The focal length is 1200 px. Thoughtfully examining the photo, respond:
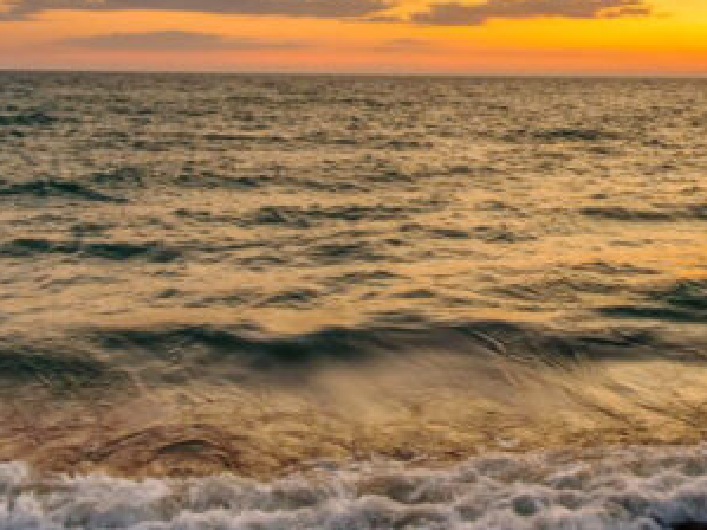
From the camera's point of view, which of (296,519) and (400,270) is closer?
(296,519)

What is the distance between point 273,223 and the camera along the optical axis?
30.0 metres

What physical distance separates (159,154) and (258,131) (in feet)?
51.9

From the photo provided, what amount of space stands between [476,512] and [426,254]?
1479 cm

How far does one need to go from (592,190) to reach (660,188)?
2.23 meters

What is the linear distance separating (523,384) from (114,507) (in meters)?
5.39

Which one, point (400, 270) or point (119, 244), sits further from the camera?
point (119, 244)

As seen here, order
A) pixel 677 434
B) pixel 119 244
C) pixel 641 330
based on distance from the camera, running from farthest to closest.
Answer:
pixel 119 244
pixel 641 330
pixel 677 434

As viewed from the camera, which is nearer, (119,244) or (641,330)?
(641,330)

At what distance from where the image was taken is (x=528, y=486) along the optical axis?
1028cm

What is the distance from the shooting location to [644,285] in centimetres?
1986

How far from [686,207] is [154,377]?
64.0ft

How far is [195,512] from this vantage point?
10.3 m

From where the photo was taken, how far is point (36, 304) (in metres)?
20.4

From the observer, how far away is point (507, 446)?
1199 centimetres

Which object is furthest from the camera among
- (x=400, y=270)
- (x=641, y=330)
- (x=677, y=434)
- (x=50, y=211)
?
(x=50, y=211)

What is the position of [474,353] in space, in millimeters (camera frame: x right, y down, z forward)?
(1555, 1145, 15681)

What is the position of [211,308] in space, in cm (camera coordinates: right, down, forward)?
(-196, 66, 1910)

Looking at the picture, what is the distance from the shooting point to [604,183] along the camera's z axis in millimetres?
37805

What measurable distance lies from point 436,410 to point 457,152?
37940mm

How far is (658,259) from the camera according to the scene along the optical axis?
22.8m

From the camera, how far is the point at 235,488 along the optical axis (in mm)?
10787

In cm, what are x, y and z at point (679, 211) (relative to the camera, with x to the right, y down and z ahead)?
(833, -142, 3028)
